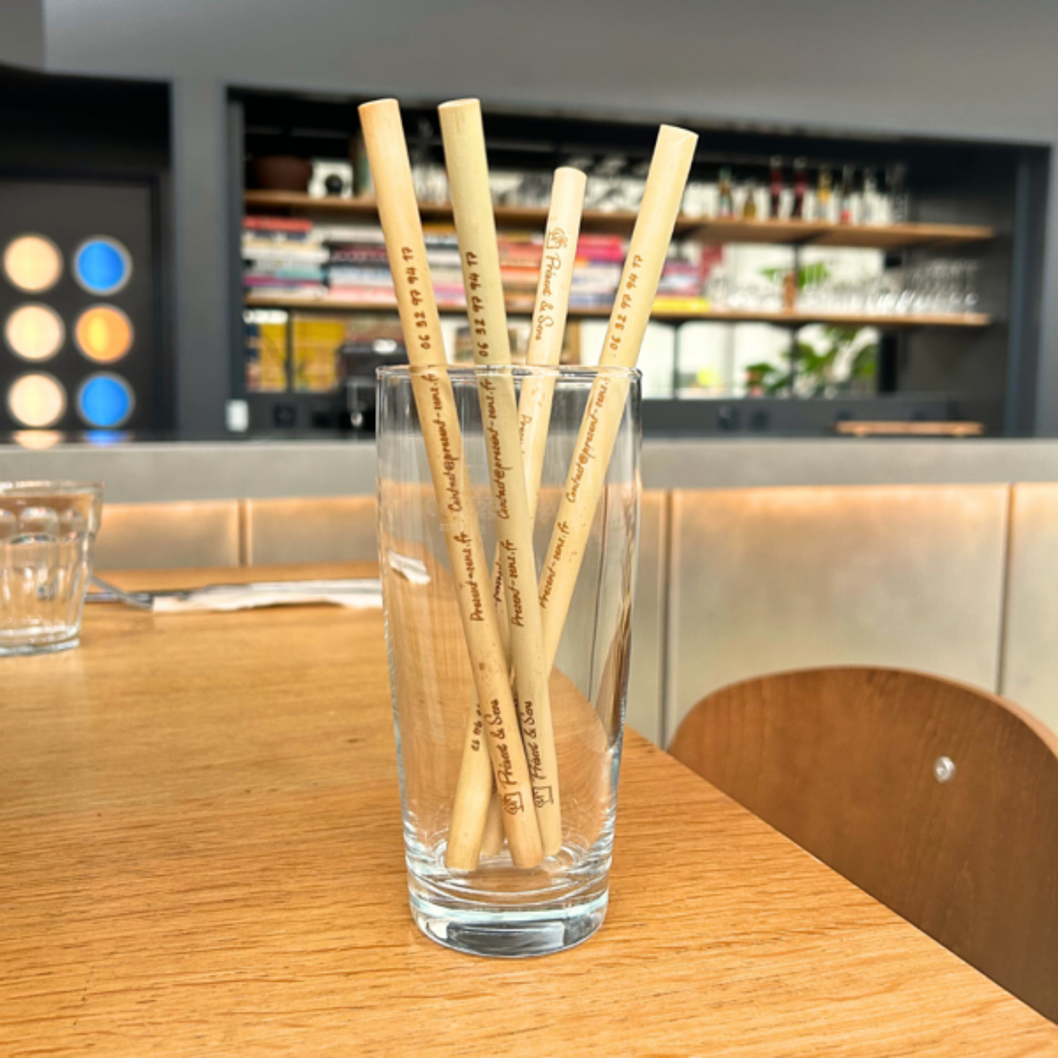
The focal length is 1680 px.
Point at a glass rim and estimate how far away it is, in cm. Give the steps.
Pixel: (514, 367)
Opposite edges: (376, 367), (640, 371)
Size in the image = √((640 − 376)² + (371 − 367)²) = 264 px
Real size ≈ 7.0 cm
Depth = focal length × real size / size in the image = 1680 × 7.0 / 264 = 44.5 cm
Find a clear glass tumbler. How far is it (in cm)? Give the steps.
Pixel: (447, 663)
Opposite edges: (510, 954), (515, 367)
Size in the image = √((515 − 510)² + (954 − 367)²) = 587 px
Real size ≈ 16.2 cm
Depth = focal length × real size / size in the image = 1680 × 16.2 / 587 = 46.4 cm
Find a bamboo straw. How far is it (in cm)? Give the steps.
Pixel: (455, 512)
Opposite edges: (387, 99), (514, 861)
Size in the image = √((514 − 387)² + (861 − 99)²) = 773 px
Real size ≈ 21.0 cm
Depth = focal length × real size / size in the image = 1680 × 21.0 / 773 = 45.6 cm
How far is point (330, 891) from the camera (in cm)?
50.1
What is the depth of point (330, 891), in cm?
50.1
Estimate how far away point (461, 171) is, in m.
0.433
